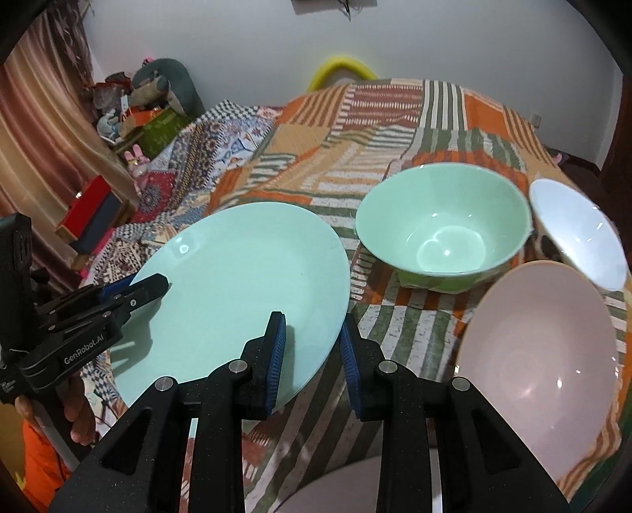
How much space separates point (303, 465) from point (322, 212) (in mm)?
245

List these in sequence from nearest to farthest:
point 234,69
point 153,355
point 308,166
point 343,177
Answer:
point 153,355, point 343,177, point 308,166, point 234,69

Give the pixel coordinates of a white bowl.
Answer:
[576,233]

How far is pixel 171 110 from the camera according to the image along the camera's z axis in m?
1.07

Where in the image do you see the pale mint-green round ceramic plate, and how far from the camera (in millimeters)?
(237, 292), 159 millimeters

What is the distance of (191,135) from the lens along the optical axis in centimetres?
68.7

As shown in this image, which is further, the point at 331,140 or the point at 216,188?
the point at 216,188

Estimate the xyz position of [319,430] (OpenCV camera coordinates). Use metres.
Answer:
(0.007, 0.121, 0.145)

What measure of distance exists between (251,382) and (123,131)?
1.52 metres

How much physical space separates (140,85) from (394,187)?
172.4 centimetres

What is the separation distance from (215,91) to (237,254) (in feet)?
5.03

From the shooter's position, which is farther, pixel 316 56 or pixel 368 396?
pixel 316 56

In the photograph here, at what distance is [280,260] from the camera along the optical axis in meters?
0.16

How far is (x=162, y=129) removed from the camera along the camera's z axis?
105.1 centimetres

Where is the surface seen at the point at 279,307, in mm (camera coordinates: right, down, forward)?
(-18, 27, 145)

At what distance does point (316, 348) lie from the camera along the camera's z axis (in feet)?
0.37

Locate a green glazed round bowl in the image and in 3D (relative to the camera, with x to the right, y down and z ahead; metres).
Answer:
[442,233], at (0.124, -0.027, 0.201)

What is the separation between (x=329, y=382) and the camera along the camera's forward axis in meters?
0.16

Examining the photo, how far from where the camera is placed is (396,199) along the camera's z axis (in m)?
0.21

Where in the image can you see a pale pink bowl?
[538, 368]

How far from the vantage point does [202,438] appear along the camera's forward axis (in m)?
0.04
